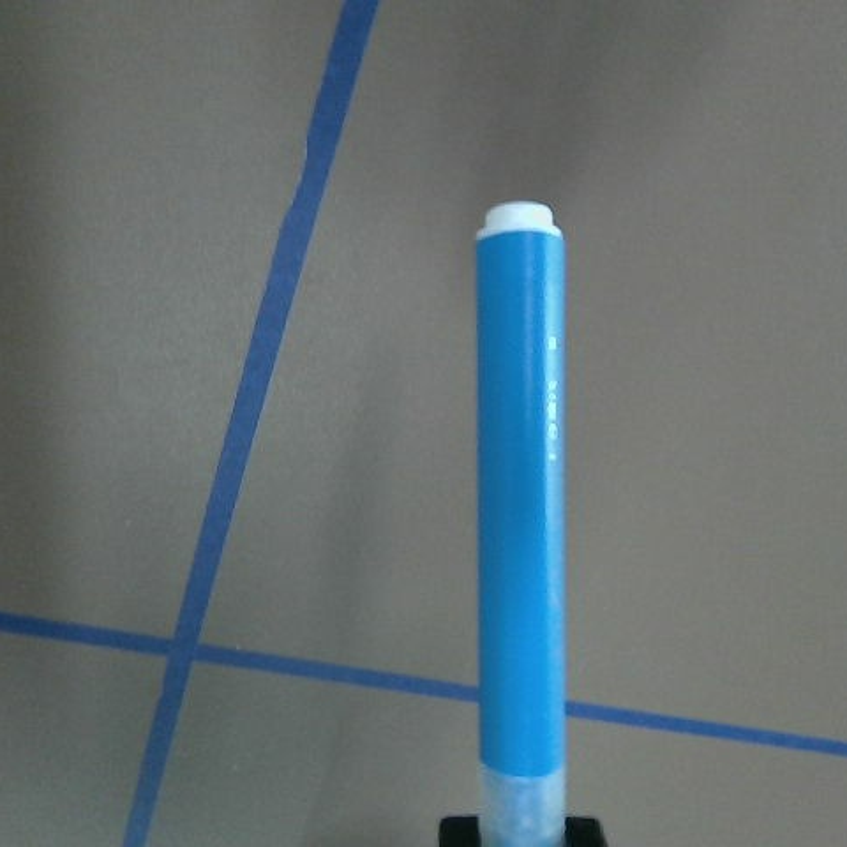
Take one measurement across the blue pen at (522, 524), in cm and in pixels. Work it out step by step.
Actual span ≈ 1.4 cm
Endpoints: (479, 524), (563, 524)
Apparent span = 563 − 479 = 84 px
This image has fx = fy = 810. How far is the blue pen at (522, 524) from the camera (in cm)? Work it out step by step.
Distance = focal length × actual span / apparent span = 810 × 1.4 / 84 = 13.5 cm
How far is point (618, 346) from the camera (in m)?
0.30
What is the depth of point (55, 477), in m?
0.30
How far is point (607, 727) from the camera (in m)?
0.40
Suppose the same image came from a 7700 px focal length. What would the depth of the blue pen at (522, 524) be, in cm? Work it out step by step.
Distance = focal length × actual span / apparent span = 7700 × 1.4 / 84 = 128.3 cm
